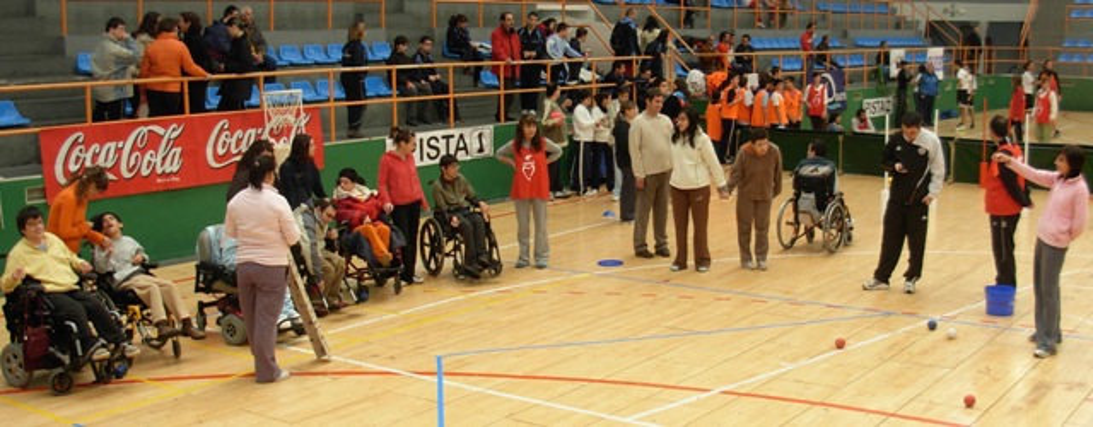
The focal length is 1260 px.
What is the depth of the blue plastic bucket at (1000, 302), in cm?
1083.6
